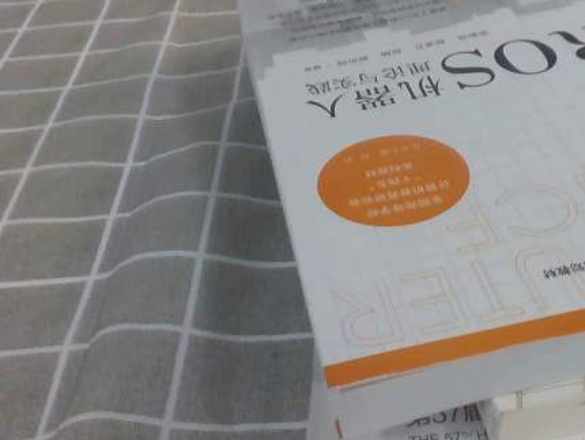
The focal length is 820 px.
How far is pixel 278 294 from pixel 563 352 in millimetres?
125

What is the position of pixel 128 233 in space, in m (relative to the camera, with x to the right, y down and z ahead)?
(-0.070, 0.006, 0.358)

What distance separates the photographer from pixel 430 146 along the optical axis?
11.41 inches

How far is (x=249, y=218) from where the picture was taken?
0.353 meters

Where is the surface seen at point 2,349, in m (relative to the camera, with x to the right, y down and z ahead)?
(-0.108, 0.049, 0.317)

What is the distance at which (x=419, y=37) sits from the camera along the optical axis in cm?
35.2

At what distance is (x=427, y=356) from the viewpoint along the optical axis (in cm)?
21.9

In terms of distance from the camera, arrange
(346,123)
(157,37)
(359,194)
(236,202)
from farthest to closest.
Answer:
(157,37) → (236,202) → (346,123) → (359,194)

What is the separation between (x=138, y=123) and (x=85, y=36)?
12.0 centimetres

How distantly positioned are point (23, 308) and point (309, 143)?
0.431 feet

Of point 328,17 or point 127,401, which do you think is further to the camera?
point 328,17

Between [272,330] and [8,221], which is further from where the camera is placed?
[8,221]

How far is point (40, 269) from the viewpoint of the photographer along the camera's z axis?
1.148ft

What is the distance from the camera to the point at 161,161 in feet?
1.299

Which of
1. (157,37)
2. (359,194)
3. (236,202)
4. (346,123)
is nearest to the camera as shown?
(359,194)

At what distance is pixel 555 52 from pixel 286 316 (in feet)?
0.490

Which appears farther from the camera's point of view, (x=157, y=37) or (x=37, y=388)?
(x=157, y=37)

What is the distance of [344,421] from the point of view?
0.225 m

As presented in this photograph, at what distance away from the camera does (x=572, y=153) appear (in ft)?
0.902

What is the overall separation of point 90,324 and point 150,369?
0.129 ft

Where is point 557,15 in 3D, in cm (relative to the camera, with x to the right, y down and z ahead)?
(11.2, -8.7, 34.8)

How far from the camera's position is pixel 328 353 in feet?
0.740

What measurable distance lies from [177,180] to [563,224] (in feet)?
0.623
